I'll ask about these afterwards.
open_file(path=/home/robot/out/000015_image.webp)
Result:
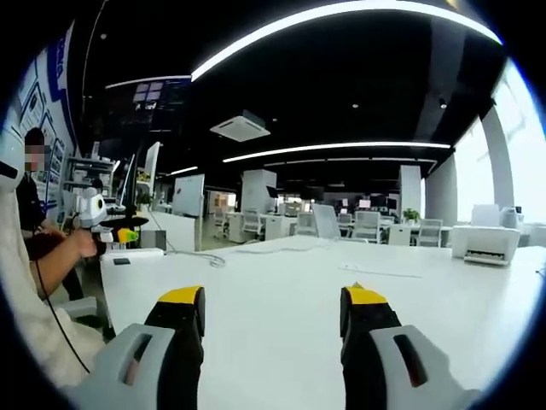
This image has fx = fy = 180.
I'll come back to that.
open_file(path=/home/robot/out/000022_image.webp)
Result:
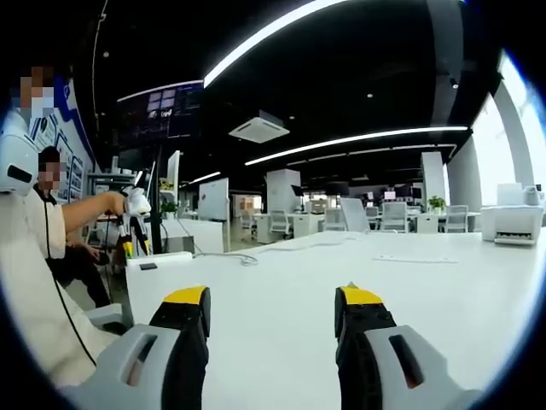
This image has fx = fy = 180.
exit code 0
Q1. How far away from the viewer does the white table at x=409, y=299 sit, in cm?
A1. approx. 21.0 centimeters

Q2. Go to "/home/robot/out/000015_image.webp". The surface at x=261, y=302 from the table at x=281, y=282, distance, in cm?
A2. approx. 12.2 centimeters

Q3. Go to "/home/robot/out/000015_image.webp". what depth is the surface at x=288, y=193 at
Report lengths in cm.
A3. approx. 511.4 centimeters

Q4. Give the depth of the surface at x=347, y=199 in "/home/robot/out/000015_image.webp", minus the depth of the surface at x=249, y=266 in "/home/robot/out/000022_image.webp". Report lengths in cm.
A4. 435.0 centimeters

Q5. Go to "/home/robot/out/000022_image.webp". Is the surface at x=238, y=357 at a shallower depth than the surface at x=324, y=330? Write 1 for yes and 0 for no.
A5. 1

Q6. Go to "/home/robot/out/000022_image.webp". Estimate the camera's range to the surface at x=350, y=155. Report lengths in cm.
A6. approx. 484.0 centimeters

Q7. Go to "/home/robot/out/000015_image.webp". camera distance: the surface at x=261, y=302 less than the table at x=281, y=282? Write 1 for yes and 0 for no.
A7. 1

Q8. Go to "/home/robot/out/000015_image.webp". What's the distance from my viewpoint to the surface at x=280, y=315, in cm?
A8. approx. 26.1 centimeters

